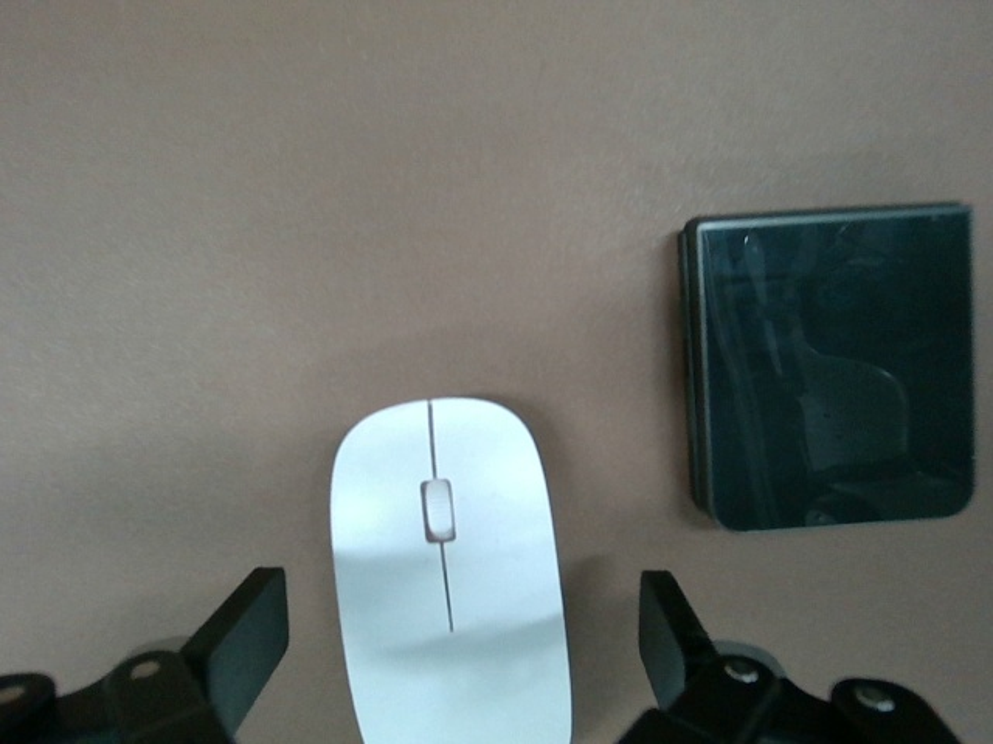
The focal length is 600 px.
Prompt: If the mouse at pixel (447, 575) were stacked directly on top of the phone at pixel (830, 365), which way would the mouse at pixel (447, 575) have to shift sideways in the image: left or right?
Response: right

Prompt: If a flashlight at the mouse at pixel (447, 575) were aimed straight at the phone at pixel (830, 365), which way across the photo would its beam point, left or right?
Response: right

